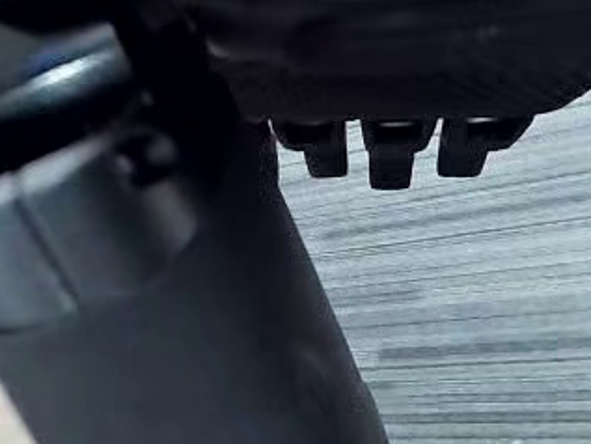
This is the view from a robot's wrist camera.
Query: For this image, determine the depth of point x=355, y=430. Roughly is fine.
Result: About 70 mm
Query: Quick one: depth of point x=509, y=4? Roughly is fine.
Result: About 53 mm
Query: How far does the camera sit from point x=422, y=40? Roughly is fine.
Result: About 57 mm
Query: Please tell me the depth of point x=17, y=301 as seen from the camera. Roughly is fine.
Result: About 50 mm
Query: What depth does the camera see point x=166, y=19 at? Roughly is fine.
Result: About 54 mm
